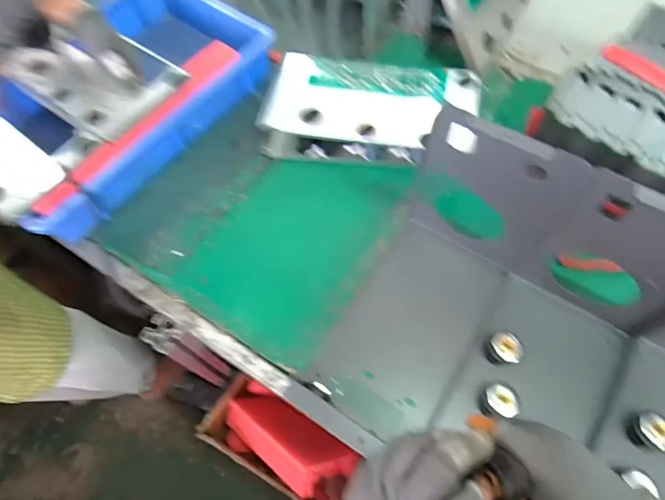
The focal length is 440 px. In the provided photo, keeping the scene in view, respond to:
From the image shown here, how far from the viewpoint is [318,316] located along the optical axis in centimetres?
56.0

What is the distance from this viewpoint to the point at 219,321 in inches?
21.84

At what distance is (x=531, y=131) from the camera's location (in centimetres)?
52.0

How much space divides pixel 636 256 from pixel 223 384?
25.43 inches

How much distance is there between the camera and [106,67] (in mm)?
595

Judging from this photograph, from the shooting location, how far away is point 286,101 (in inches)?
23.62

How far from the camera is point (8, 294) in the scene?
704 mm

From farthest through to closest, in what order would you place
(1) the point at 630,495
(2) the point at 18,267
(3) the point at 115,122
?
1. (2) the point at 18,267
2. (3) the point at 115,122
3. (1) the point at 630,495

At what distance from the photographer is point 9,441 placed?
1.225 meters

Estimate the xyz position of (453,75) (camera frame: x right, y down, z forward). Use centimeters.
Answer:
(17.0, -24.5, 62.2)

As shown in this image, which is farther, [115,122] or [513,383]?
[115,122]

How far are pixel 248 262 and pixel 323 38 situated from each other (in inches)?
19.23

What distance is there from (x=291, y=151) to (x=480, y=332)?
360 mm

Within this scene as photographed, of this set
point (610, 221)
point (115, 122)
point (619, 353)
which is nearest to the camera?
point (610, 221)

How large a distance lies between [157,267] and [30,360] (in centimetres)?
33.2

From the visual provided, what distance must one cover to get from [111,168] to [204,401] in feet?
1.398

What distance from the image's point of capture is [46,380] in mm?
763

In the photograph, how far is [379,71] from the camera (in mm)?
636

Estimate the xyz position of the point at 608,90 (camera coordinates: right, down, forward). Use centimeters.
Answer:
(30.3, -17.5, 48.5)

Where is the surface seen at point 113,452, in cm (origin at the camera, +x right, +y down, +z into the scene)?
(-57.1, 52.8, 115.4)

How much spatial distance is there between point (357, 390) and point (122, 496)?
981 mm

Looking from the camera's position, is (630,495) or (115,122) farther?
(115,122)
